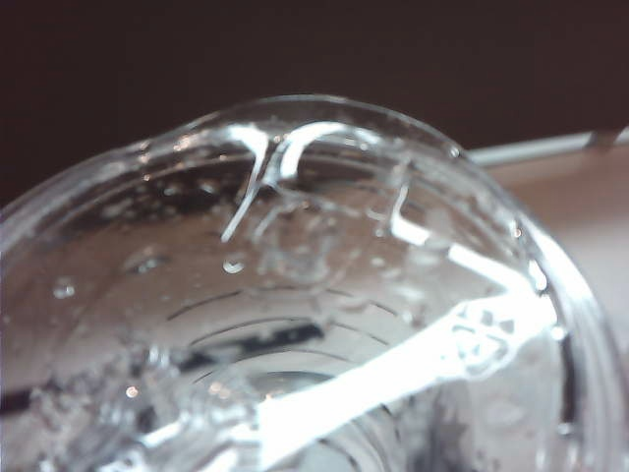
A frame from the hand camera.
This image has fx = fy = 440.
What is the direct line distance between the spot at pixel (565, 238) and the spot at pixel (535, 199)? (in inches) 2.0 inches
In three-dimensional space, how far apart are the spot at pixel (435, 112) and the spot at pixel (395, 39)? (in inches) 2.8 inches
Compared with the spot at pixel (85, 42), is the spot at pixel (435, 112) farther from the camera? yes
